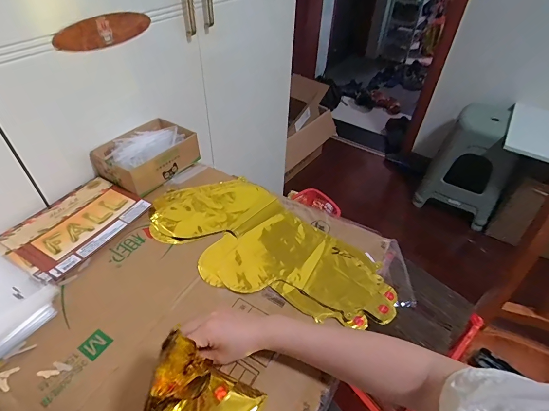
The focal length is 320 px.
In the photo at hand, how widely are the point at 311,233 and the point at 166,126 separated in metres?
0.434

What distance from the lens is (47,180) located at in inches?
24.18

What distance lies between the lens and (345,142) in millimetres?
2250

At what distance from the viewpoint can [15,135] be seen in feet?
1.798

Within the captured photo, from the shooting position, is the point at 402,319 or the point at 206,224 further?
the point at 402,319

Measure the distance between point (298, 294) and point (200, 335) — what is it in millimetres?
173

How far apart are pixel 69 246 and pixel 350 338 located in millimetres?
480

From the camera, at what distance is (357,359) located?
38.2 cm

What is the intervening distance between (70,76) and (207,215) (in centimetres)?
37.4

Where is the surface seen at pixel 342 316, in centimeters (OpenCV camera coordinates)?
(10.2, 16.8, 48.2)

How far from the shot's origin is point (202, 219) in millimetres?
609

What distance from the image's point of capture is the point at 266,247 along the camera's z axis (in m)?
0.569

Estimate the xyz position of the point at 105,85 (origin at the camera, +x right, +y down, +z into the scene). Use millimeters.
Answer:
(-353, -251, 672)

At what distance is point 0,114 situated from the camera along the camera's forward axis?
52.0 cm

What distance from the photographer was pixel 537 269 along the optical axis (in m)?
1.165

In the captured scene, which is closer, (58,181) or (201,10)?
(58,181)

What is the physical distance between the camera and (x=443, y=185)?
6.094 ft

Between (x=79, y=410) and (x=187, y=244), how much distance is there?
0.874ft

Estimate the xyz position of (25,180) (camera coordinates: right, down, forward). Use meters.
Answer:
(-0.454, -0.045, 0.584)

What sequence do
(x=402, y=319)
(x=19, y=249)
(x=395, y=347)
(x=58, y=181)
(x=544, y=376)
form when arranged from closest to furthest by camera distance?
(x=395, y=347), (x=19, y=249), (x=58, y=181), (x=402, y=319), (x=544, y=376)

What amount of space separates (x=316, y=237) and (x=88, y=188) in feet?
1.551

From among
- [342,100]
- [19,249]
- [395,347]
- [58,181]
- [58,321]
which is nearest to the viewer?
[395,347]

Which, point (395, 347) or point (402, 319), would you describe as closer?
point (395, 347)
